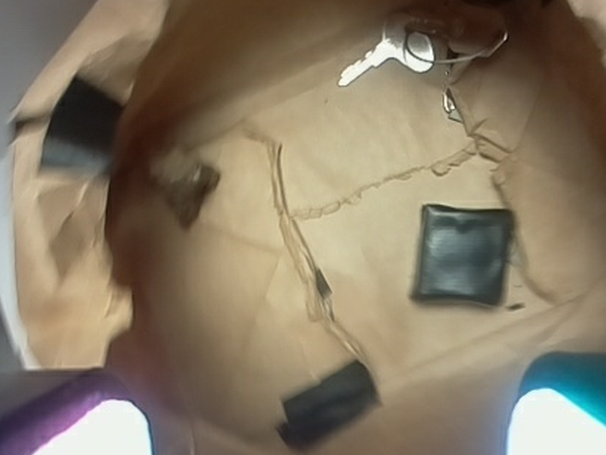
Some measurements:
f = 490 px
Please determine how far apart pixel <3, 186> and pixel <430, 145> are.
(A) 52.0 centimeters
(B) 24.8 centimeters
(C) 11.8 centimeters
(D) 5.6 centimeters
B
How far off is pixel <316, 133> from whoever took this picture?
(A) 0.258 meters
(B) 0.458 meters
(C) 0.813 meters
A
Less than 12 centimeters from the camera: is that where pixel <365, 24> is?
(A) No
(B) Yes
A
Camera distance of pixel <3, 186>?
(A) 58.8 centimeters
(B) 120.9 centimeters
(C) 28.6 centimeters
C
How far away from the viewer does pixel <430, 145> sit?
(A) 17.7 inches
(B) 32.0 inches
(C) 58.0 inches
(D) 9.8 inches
D
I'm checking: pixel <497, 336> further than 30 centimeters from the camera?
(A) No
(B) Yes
A
